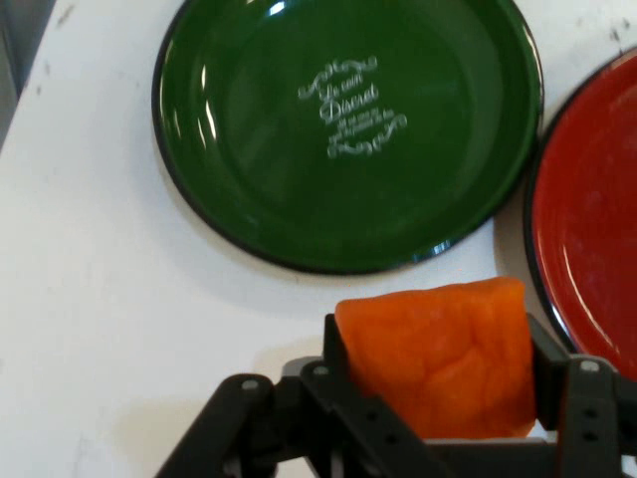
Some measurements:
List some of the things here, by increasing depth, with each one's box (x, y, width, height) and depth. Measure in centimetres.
1. red plate: [526, 50, 111, 329]; 34.2 cm
2. green plate: [153, 0, 389, 273]; 37.3 cm

